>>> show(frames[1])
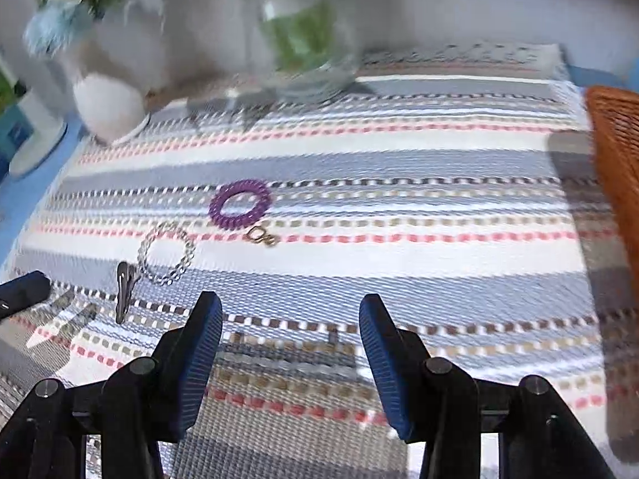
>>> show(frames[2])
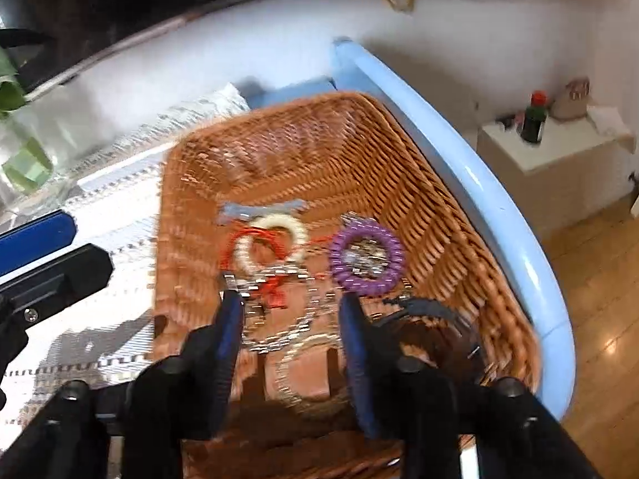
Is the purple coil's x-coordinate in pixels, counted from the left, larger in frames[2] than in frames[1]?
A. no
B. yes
B
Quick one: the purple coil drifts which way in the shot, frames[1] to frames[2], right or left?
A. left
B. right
B
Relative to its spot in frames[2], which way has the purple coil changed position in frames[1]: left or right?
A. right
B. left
B
